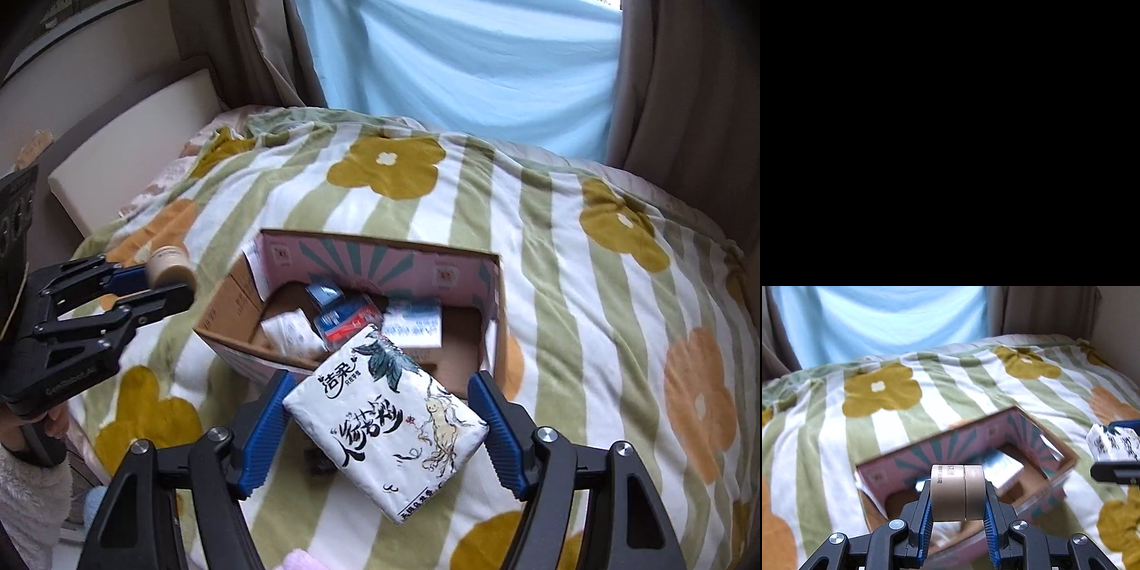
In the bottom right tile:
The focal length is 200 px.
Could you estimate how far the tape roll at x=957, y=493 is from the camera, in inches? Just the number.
4.1
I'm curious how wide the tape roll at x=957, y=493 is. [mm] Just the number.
30
